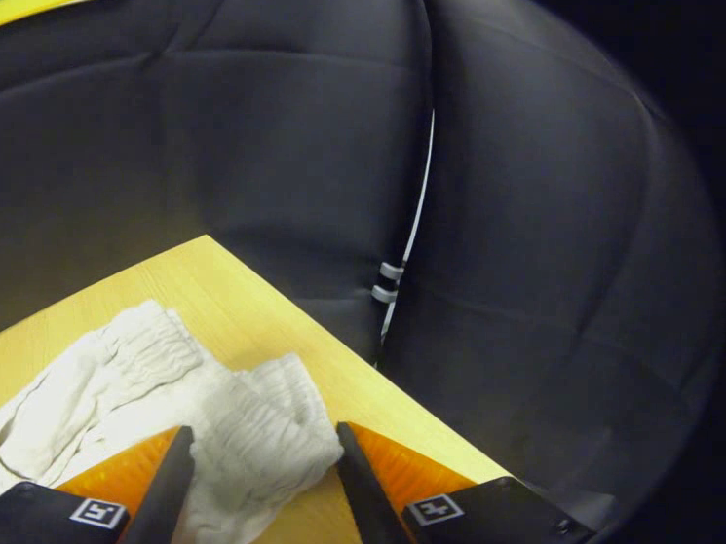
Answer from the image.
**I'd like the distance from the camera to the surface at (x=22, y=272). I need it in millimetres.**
140 millimetres.

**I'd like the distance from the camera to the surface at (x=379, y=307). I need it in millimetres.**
481 millimetres.

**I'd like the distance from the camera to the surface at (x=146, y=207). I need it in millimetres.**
215 millimetres.

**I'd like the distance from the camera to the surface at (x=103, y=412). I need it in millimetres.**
109 millimetres.

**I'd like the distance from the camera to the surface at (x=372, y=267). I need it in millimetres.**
432 millimetres.

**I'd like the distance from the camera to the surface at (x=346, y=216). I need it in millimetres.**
367 millimetres.

